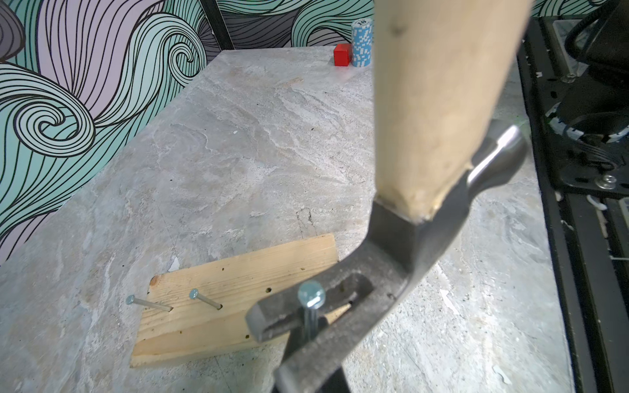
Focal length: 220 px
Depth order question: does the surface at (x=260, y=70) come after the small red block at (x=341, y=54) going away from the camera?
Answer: Yes.
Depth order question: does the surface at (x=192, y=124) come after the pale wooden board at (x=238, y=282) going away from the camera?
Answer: Yes.
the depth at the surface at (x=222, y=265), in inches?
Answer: The surface at (x=222, y=265) sits about 9.1 inches away.
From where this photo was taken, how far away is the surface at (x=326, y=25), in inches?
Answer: Approximately 22.6 inches.
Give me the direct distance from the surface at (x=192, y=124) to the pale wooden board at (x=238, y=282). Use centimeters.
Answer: About 38.5 centimeters.
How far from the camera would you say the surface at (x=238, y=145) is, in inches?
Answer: Close to 15.8 inches.
